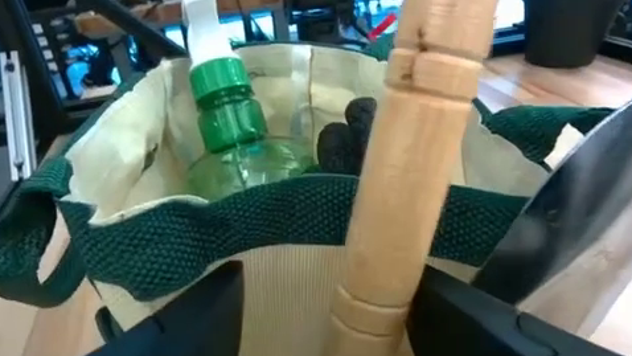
Q1. Do we move right or left to line up with the wooden tool handle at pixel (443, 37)?
A1. right

Q2. Need depth of the wooden tool handle from the camera. [cm] No need to be exact.
A2. 7 centimeters

